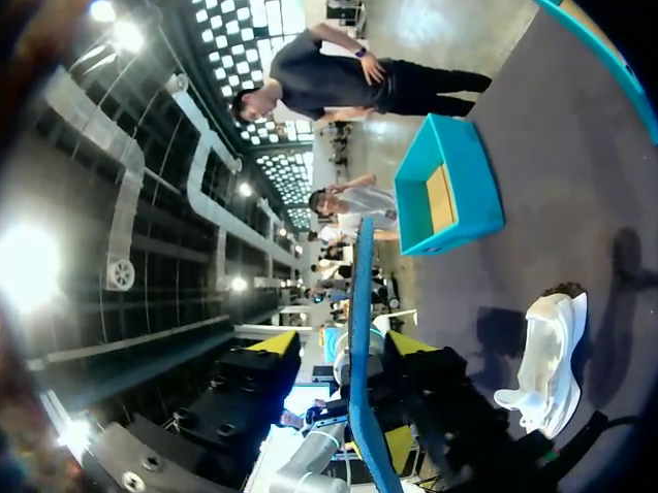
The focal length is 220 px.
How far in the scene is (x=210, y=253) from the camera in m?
5.305

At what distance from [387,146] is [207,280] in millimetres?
5381

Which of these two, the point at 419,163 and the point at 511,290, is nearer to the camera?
the point at 511,290

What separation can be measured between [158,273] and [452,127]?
199.45 inches

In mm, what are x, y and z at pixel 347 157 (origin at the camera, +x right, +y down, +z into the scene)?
(592, -3001, 6858)

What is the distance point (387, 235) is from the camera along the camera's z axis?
171.8 cm

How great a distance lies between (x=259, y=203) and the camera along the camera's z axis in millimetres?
7187

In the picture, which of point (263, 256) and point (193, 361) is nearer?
point (193, 361)

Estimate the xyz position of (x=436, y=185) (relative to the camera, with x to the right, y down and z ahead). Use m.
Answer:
(0.374, -0.220, 0.678)

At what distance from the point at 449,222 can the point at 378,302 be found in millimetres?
3195

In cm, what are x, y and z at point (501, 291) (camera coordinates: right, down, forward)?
(38.9, 10.0, 37.1)

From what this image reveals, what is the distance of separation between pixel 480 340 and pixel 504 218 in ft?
1.046

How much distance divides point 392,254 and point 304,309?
4077mm

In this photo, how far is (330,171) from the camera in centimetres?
692.5

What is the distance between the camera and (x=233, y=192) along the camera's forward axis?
20.910 ft

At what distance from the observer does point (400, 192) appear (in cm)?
75.4

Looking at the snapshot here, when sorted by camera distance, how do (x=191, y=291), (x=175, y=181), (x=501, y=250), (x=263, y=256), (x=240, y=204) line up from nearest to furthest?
1. (x=501, y=250)
2. (x=175, y=181)
3. (x=191, y=291)
4. (x=240, y=204)
5. (x=263, y=256)

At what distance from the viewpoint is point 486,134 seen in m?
0.378

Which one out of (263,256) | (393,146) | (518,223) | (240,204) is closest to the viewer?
(518,223)

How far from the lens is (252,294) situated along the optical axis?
6.645 metres

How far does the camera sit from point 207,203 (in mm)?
5115

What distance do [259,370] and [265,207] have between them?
7603 mm

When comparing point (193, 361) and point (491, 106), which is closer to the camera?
point (491, 106)
